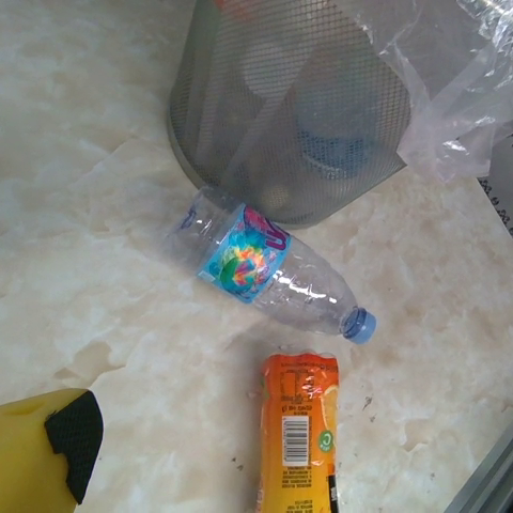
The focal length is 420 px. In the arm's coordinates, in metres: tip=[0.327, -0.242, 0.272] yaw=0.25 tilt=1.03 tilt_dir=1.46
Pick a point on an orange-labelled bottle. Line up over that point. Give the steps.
Orange-labelled bottle: pixel (299, 433)
Going straight down, the gripper lands at: (120, 451)
Error right in the picture ≈ 0.109 m
Error up in the picture ≈ 0.014 m
Picture right, in the arm's axes = (cos(yaw), sin(yaw)) = (cos(0.25), sin(0.25)) = (0.969, 0.247)
Picture up, in the arm's axes = (-sin(yaw), cos(yaw)) = (-0.247, 0.969)
Move = error right × picture right + error up × picture up = 0.109 × (0.969, 0.247) + 0.014 × (-0.247, 0.969) = (0.102, 0.040) m
Target = tip + move = (0.327, -0.242) + (0.102, 0.040) = (0.429, -0.202) m
Length of the move = √(0.102² + 0.040²) = 0.110 m
Lined up already (within 0.02 m)? 0.110 ≥ 0.02, so no
